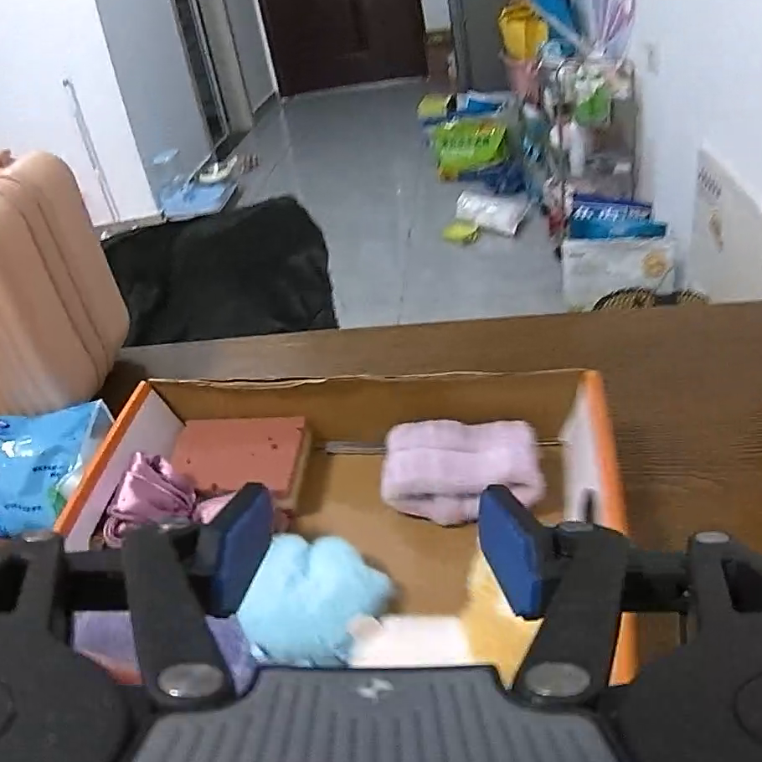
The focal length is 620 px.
Give an estimate of the overall length of the rolled lilac towel at 459,465. No need to be exact. Tell me briefly. I'd guess 10cm.
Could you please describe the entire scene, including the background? In the foreground, a black gripper with blue pads faces an open, orange-edged box holding several soft, pastel-coloured items on a brown table. A pink ribbed case and a blue packet stand to the left. Beyond the table, a grey tiled floor leads to a dark door, with assorted packages and a crowded rack along the right side.
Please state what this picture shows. A two-fingered gripper is positioned over an open cardboard box of soft items on a dark wooden table, with a cluttered room behind it.
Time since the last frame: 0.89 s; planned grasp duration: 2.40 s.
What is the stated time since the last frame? 0.89 s
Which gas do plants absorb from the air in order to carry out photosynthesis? Plants absorb carbon dioxide from the air for photosynthesis.
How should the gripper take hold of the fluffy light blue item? It should close gently around the soft body and lift it straight up without squeezing hard.
Estimate the rolled lilac towel at 459,465's real width, not how big it looks in the image. No need to be exact. Tell me briefly. Maybe 7cm.
